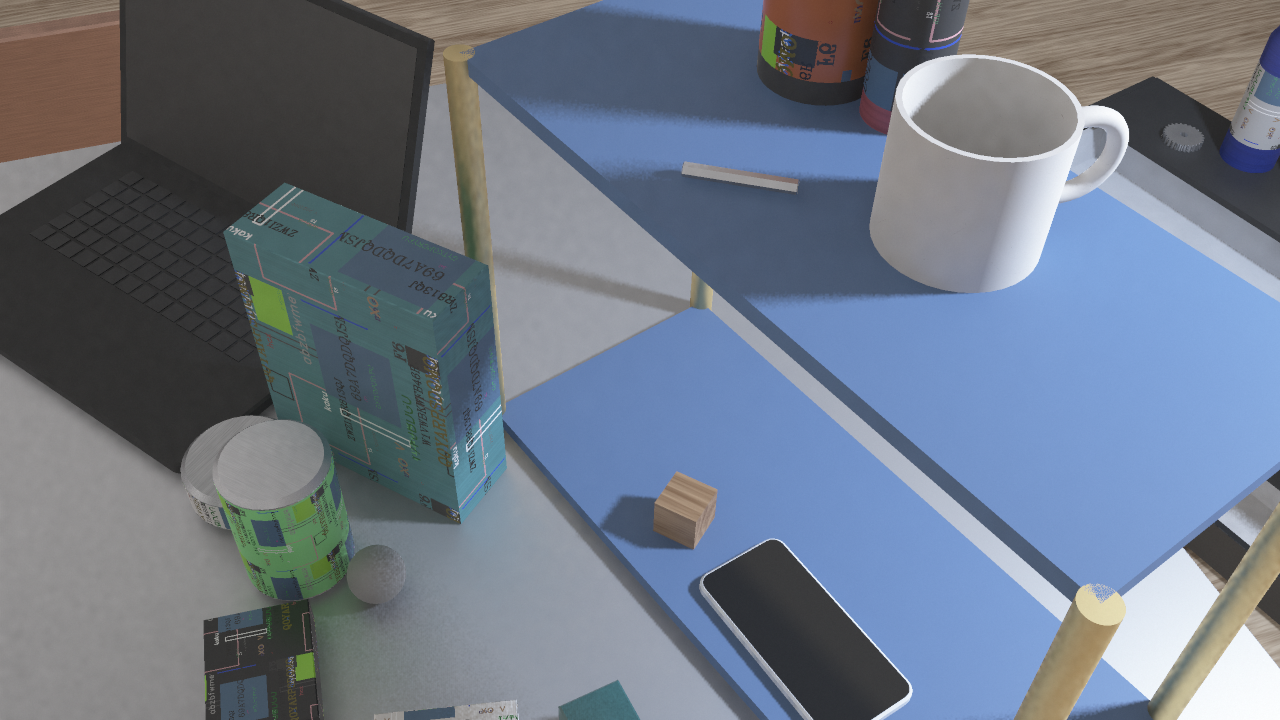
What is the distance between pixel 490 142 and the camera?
119.8cm

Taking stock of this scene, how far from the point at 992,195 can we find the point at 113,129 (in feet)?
5.780

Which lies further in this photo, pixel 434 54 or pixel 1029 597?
pixel 434 54

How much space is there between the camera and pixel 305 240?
782mm

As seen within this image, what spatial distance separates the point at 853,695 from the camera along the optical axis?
30.39 inches

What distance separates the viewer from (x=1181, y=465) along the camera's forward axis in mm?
512

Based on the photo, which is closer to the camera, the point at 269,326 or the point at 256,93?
the point at 269,326

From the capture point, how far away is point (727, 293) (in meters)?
0.587

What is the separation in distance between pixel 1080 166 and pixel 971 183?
1.456 metres

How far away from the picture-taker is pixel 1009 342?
56.0cm

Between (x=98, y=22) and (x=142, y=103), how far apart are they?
842mm

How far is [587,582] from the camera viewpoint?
84.9cm

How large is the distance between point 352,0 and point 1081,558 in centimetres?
271.2

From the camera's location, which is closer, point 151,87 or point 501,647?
point 501,647

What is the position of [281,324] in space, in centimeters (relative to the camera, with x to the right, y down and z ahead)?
(-24.1, -2.4, 82.6)

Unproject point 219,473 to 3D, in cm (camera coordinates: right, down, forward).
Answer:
(-26.4, 7.1, 76.9)

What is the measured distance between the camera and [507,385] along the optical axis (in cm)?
97.6
